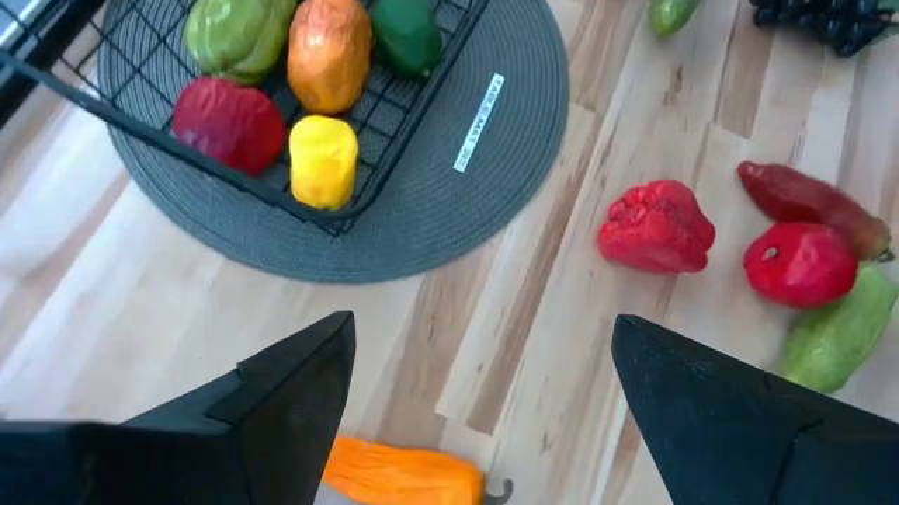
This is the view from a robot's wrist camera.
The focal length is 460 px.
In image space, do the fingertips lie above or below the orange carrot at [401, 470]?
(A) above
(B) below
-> (A) above
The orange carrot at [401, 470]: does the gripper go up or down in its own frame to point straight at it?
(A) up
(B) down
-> (B) down
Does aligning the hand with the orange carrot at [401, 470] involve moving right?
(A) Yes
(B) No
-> (B) No
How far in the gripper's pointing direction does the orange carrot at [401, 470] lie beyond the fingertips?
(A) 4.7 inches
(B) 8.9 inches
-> (A) 4.7 inches
